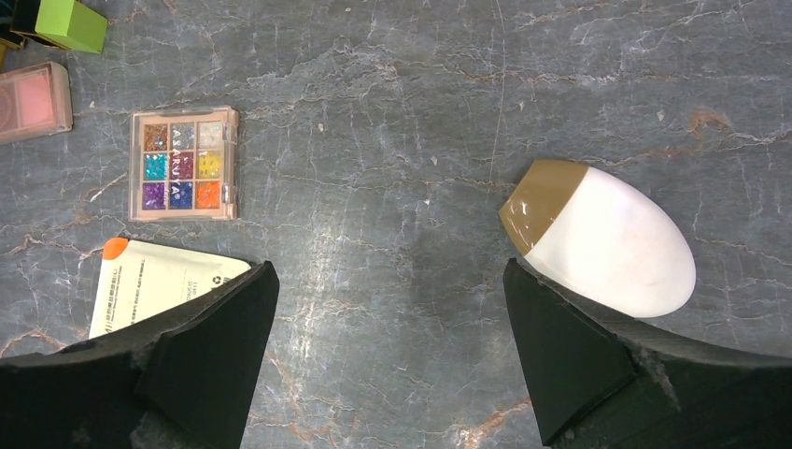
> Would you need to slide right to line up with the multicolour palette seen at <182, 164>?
No
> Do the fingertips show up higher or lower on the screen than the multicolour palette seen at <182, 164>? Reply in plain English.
The fingertips are lower in the photo.
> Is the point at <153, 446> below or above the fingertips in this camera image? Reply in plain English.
The point at <153, 446> appears below the fingertips in the camera image.
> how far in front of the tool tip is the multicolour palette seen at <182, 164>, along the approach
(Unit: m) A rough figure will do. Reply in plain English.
In the gripper's forward direction, the gap from the tips to the multicolour palette seen at <182, 164> measures 0.11 metres.
